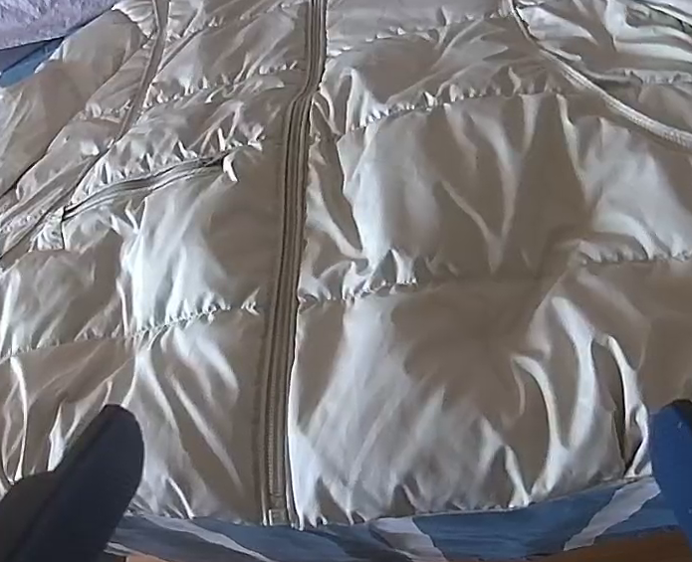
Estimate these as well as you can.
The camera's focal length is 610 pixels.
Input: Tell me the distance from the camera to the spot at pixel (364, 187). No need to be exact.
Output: Seen from the camera, the spot at pixel (364, 187) lies at a depth of 285 mm.
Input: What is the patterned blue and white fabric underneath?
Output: It is under the shiny padded jacket.
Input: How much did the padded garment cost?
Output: The photo doesn't show its price, so I can't tell.
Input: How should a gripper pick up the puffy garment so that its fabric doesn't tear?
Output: Gently, without snagging the fabric
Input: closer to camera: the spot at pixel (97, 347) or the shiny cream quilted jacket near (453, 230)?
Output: Depth-wise, of the spot at pixel (97, 347) and the shiny cream quilted jacket near (453, 230), the nearer is the shiny cream quilted jacket near (453, 230).
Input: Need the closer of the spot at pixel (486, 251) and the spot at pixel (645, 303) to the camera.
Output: Of the spot at pixel (486, 251) and the spot at pixel (645, 303), the lower depth value goes to the spot at pixel (645, 303).
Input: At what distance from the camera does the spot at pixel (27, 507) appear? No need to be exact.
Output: The spot at pixel (27, 507) appears at a camera distance of 78 mm.
